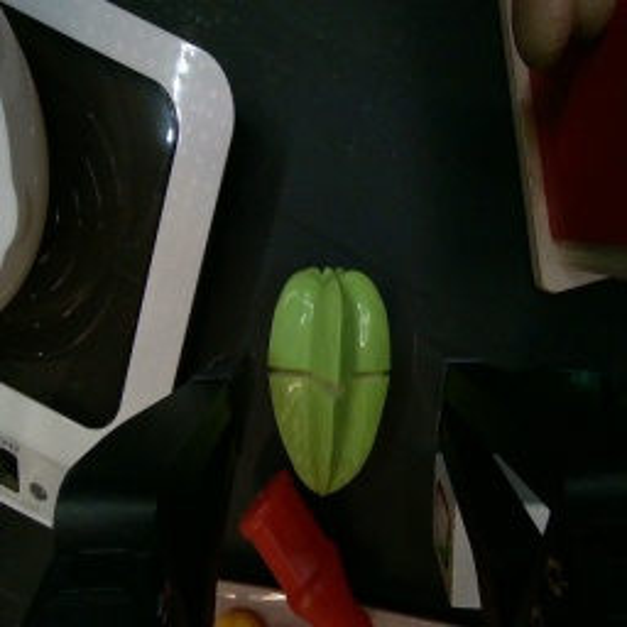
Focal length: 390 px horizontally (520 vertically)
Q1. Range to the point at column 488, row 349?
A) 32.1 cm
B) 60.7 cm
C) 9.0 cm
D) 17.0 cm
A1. D

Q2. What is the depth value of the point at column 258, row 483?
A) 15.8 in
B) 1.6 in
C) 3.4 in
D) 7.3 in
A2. D

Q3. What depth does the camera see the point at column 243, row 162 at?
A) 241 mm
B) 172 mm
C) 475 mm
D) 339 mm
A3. B

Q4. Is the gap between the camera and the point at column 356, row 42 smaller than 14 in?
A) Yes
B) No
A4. A

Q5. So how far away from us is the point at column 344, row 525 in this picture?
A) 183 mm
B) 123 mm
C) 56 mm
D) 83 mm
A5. A

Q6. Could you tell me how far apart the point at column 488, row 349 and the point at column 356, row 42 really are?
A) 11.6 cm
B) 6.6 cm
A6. A

